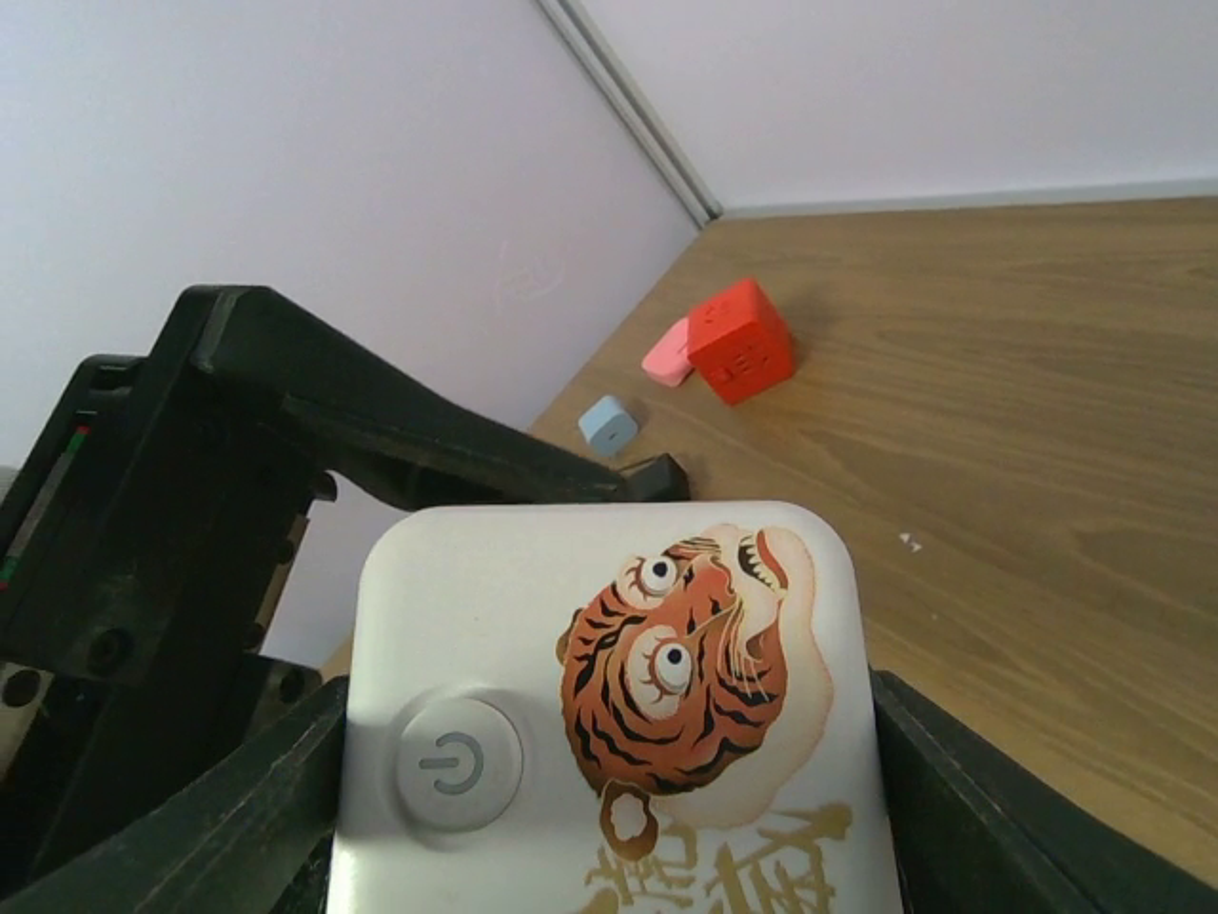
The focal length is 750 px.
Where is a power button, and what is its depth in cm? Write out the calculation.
Position in the image: (459, 747)
Opposite edges: (458, 697), (458, 831)
Span in pixels = 831 - 697 = 134 px
Actual span ~ 1.2 cm
Depth = focal length * actual span / span in pixels = 750 * 1.2 / 134 = 6.7 cm
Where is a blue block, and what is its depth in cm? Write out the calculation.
Position in the image: (606, 427)
Opposite edges: (589, 409), (624, 444)
Span in pixels = sqrt((624 - 589)**2 + (444 - 409)**2) = 49 px
Actual span ~ 4.4 cm
Depth = focal length * actual span / span in pixels = 750 * 4.4 / 49 = 67.3 cm
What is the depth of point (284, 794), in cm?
6.6
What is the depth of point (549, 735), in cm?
7.5
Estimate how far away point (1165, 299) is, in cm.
38.8
